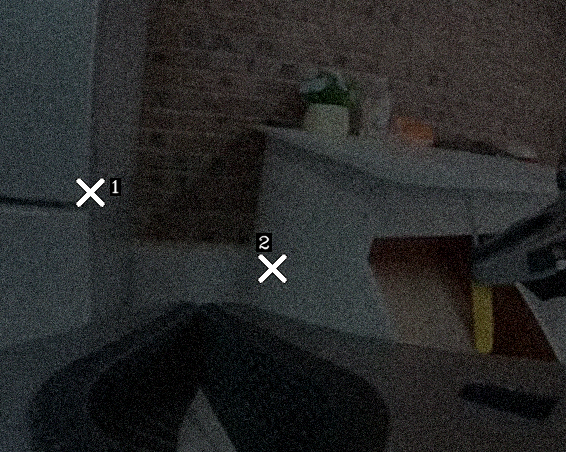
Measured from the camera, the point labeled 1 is 20.4 cm away.
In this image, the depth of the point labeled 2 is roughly 71.0 cm.
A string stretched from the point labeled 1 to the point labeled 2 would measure 53.7 cm.
